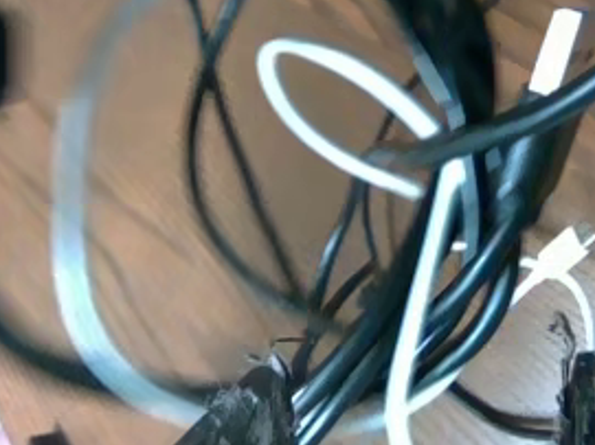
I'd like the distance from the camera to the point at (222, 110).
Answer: That's 0.471 m.
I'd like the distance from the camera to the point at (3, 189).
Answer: That's 0.714 m.
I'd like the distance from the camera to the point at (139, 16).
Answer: That's 0.555 m.
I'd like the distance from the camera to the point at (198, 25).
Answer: That's 0.498 m.
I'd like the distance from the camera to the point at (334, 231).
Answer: That's 0.391 m.
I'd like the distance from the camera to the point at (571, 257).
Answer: That's 0.288 m.
